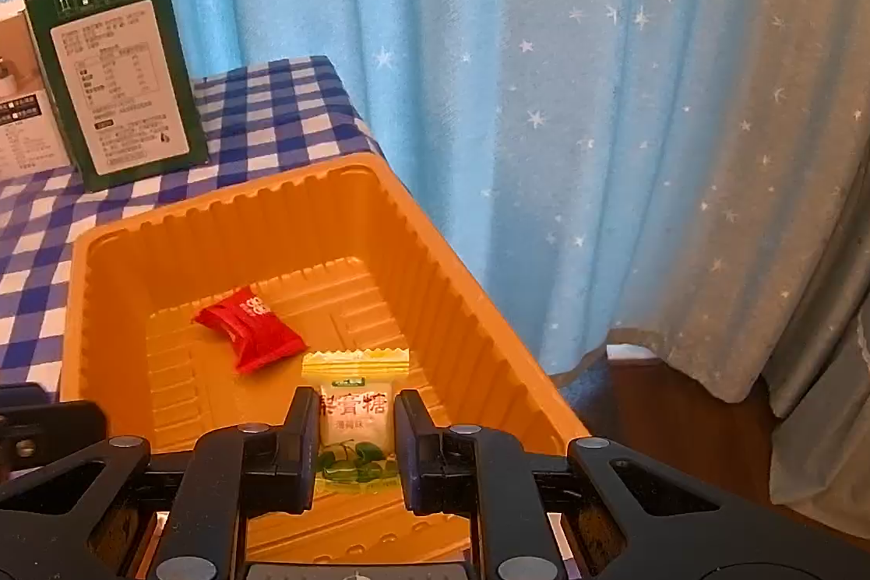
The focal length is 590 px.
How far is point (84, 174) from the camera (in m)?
0.511
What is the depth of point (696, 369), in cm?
111.6
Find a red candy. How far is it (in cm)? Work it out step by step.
Location: (255, 331)
Edges: (222, 299), (274, 361)
Size in the image = √((274 − 222)² + (361 − 299)²) = 81 px
Real size ≈ 4.9 cm
Distance from the camera = focal length × real size ÷ size in the image = 590 × 4.9 ÷ 81 = 35.7 cm
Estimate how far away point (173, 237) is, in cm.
37.1
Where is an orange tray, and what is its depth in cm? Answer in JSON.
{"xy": [329, 240], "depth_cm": 40.3}
